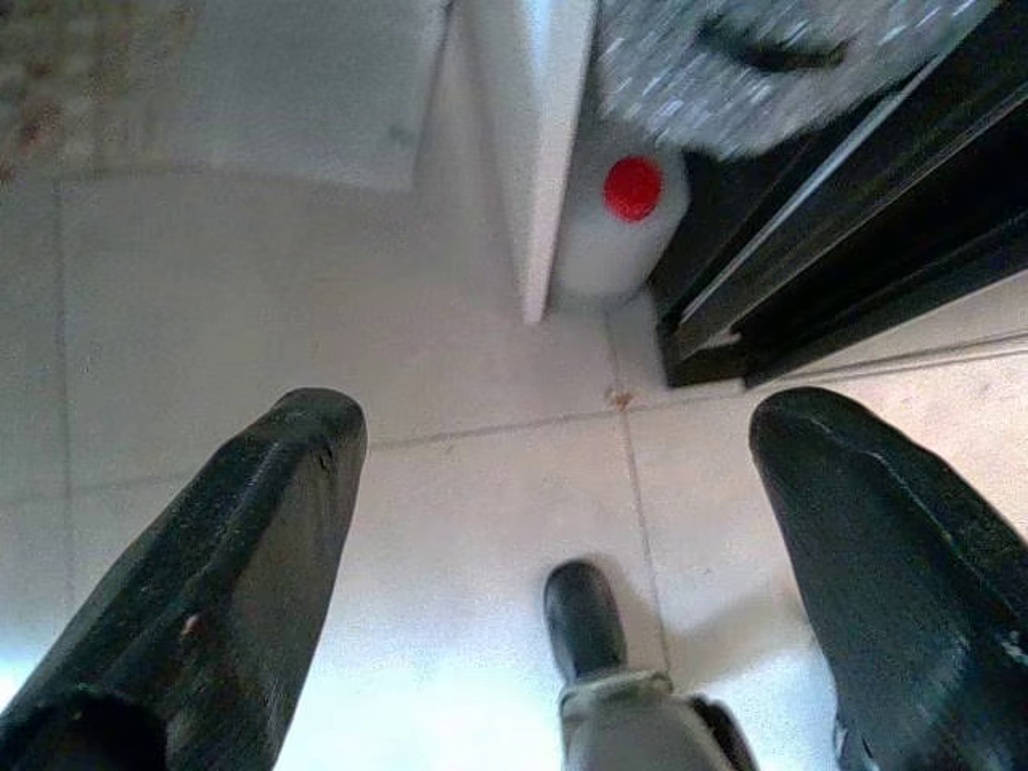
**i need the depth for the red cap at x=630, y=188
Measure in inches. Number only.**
18.6

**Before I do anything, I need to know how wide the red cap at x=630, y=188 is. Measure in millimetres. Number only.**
41

